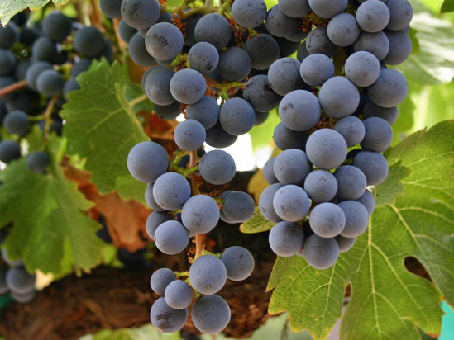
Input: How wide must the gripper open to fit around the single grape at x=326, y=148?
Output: Approximately 1.4 cm.
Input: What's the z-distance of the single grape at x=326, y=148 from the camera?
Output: Approximately 30.8 cm.
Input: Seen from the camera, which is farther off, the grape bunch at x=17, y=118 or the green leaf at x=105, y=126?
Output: The grape bunch.
